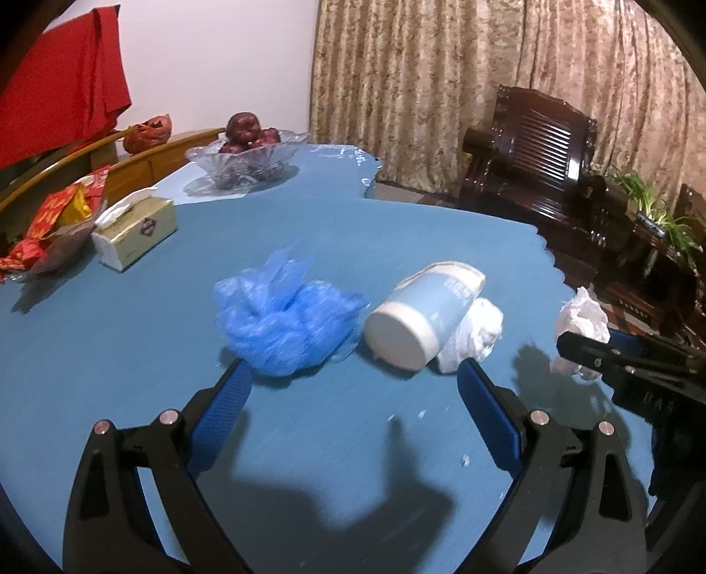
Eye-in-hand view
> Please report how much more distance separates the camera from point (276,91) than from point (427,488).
151.0 cm.
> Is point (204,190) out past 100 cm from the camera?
Nope.
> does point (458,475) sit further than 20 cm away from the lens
Nope.
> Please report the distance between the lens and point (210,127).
132.1 cm.
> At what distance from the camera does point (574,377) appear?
17.6 cm.
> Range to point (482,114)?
143.7 cm.
